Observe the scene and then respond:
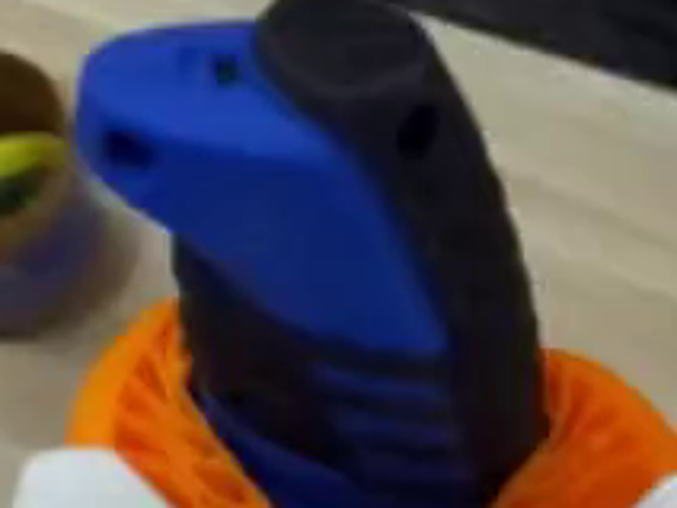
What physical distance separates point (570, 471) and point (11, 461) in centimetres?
51.8

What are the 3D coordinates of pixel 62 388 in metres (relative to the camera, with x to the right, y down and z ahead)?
(-0.152, 0.074, 0.644)

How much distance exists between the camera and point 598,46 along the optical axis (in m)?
1.884

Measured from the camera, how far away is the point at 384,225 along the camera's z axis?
0.144 meters

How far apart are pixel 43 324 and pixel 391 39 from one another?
55.2cm

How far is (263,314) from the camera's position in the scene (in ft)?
0.513

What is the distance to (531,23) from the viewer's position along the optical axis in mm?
1933

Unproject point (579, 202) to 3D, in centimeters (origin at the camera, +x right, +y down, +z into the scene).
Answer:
(13.7, -2.9, 66.3)

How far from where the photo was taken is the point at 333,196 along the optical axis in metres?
0.142

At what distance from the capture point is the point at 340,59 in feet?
0.479

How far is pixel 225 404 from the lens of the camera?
0.169 metres

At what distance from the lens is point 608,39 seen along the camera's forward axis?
6.180 feet

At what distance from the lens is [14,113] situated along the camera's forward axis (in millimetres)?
701

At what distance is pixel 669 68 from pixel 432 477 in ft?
5.828

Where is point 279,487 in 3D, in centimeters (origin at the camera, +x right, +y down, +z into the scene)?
(-0.9, 3.4, 17.0)
